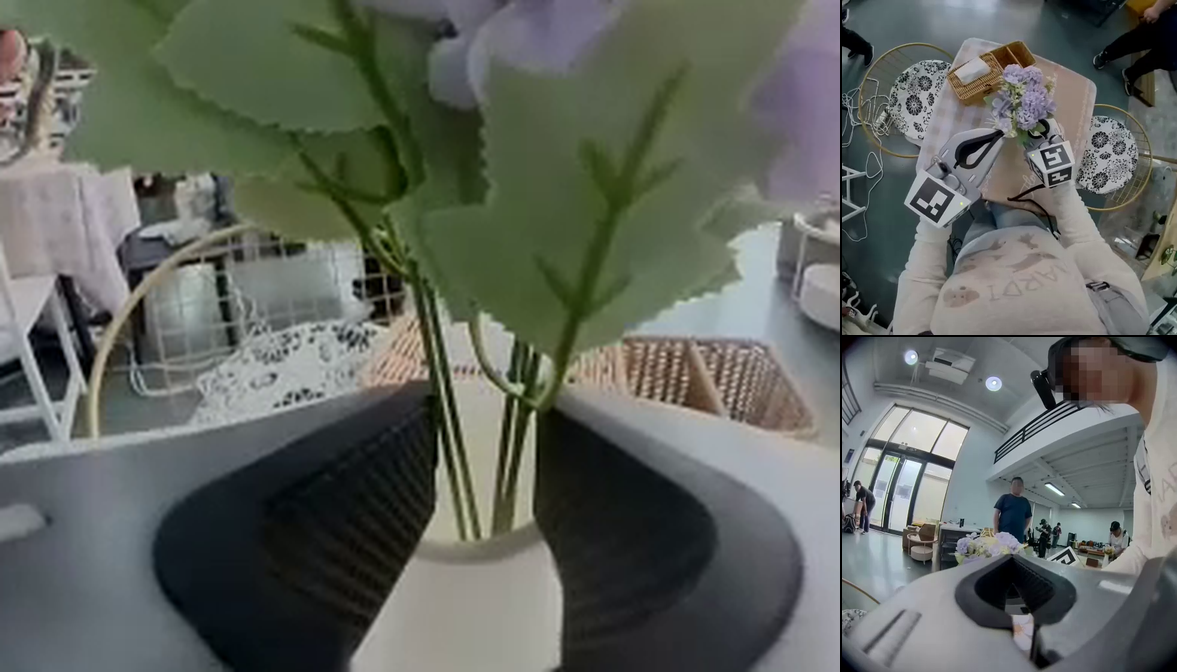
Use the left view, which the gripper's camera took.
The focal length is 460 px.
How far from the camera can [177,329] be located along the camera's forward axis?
5.926ft

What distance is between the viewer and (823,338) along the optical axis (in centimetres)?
147.9

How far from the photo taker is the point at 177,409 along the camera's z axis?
4.498 feet

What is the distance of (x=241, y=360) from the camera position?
655mm

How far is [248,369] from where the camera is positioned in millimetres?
652

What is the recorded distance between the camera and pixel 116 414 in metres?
1.347
